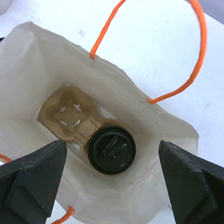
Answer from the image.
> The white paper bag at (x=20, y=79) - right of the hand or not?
No.
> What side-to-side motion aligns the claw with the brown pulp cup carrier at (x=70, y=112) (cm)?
9.9 cm to the left.
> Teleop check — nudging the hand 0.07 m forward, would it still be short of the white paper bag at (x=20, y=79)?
Yes.
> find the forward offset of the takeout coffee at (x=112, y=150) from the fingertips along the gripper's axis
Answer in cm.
7.4 cm.
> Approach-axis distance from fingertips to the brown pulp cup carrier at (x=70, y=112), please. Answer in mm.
199 mm.
